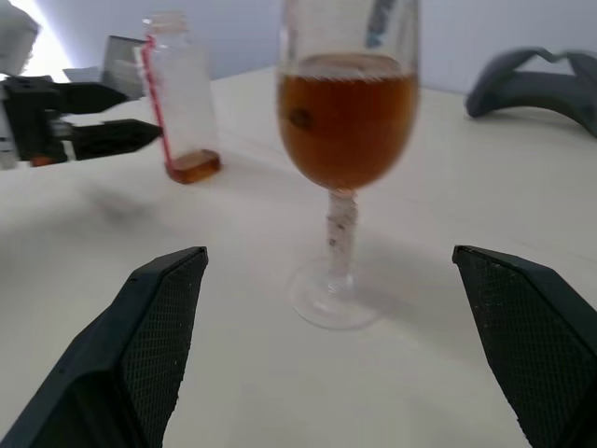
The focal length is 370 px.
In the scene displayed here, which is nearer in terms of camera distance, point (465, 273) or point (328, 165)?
point (465, 273)

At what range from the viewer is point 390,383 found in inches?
7.70

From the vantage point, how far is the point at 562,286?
7.0cm

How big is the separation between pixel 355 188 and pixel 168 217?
0.212 m

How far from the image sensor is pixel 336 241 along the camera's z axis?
0.213 m

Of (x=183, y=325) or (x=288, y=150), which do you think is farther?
(x=288, y=150)

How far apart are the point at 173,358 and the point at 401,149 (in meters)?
0.138

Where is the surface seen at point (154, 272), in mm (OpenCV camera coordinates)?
(-29, 10, 76)

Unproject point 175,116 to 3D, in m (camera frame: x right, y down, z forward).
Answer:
(-0.117, -0.105, 0.359)

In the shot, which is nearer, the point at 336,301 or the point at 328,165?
the point at 328,165

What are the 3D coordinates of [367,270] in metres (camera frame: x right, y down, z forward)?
(0.053, 0.034, 0.268)

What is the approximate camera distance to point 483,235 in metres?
0.297

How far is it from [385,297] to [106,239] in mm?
231

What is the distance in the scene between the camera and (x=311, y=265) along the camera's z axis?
274 mm

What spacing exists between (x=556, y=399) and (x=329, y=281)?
19.9 centimetres

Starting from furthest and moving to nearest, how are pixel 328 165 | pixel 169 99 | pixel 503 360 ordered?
pixel 169 99 > pixel 328 165 > pixel 503 360

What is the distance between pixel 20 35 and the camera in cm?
26.8

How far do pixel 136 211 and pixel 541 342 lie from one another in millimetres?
340

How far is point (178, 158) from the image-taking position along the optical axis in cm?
37.8

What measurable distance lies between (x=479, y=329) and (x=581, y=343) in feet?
0.104

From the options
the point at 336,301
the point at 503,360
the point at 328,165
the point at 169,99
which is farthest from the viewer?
the point at 169,99

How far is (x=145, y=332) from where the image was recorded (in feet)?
0.209

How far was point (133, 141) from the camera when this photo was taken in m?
0.341
